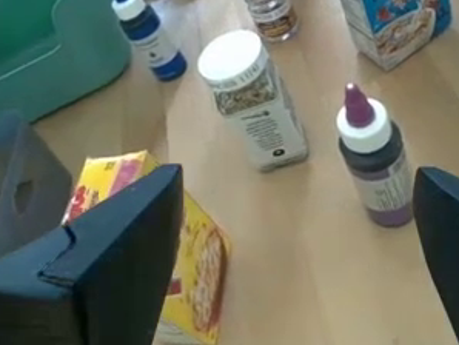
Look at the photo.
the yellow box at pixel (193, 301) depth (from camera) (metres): 0.301
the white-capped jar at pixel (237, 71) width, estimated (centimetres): 4.5
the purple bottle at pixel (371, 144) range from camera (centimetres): 26.7
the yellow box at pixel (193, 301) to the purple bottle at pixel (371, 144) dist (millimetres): 144
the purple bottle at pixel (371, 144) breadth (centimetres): 3.3
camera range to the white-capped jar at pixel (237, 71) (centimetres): 31.7
